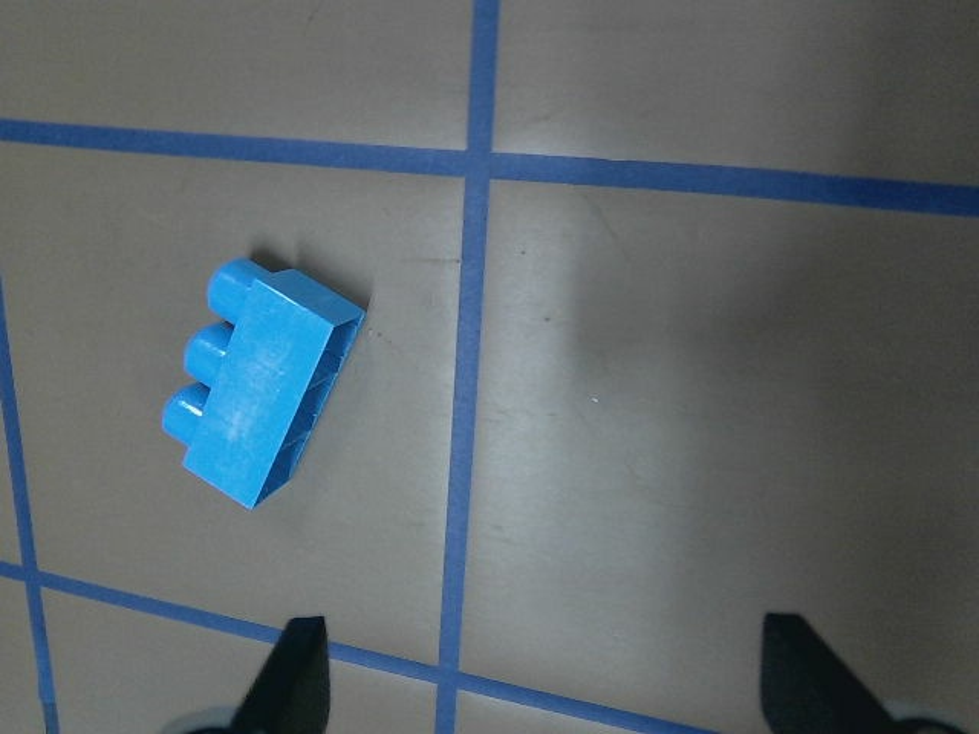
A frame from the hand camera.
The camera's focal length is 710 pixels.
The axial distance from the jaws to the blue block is 12.9 centimeters.
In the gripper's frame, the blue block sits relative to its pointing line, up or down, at 4.3 centimeters up.
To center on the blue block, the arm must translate left.
